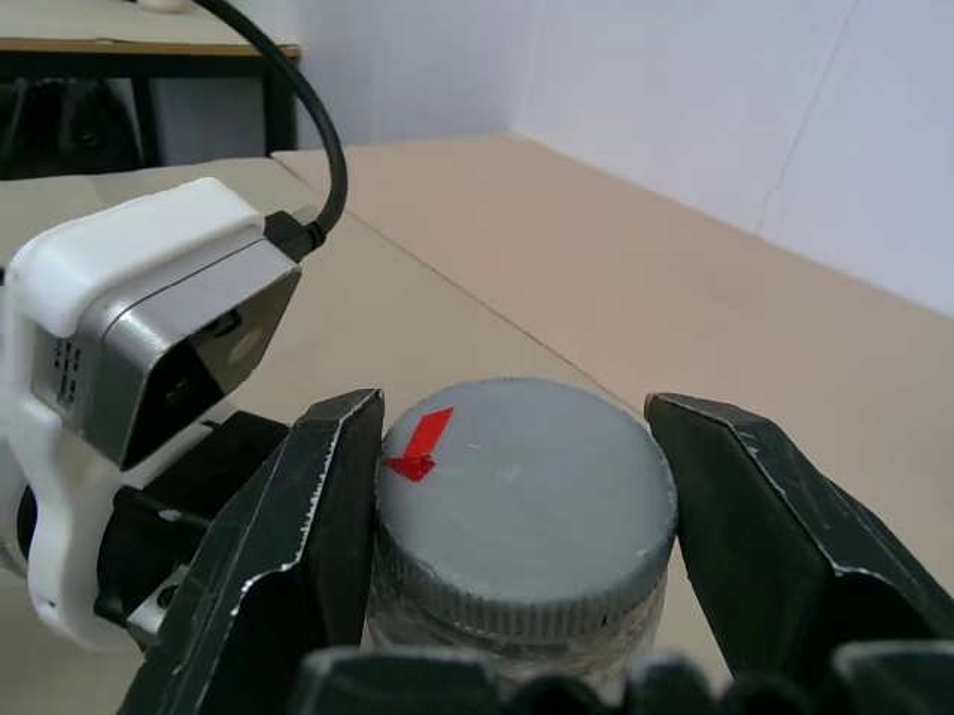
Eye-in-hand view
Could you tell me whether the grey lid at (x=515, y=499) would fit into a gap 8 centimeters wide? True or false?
True
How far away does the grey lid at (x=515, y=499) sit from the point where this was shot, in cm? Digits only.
8.3
